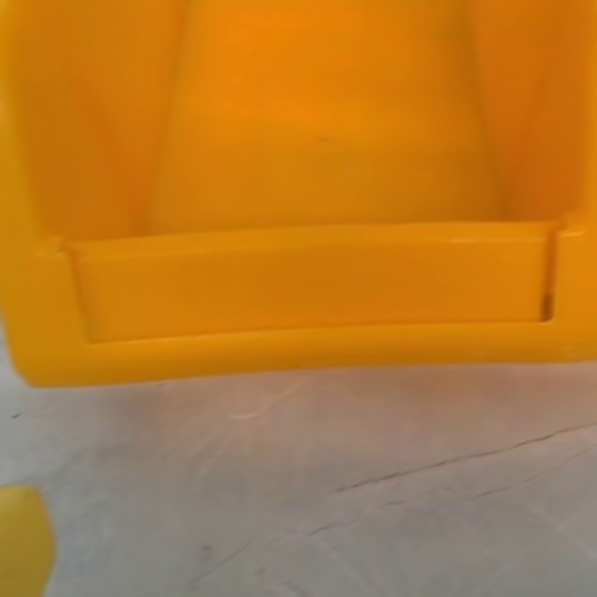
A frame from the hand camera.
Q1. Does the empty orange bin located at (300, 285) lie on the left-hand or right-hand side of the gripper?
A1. Left

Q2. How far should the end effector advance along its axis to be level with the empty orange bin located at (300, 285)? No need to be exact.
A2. Roughly 0.04m

